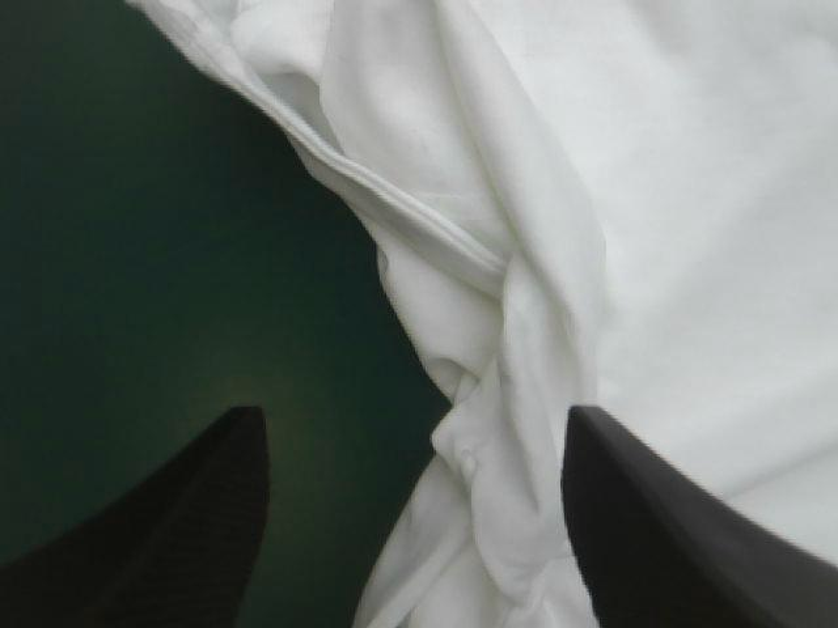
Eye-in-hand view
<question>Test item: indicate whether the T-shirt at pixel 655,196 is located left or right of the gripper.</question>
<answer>right</answer>
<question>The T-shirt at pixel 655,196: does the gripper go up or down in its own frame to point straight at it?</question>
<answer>up</answer>
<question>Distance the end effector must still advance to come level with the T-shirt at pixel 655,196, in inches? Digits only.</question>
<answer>3.7</answer>
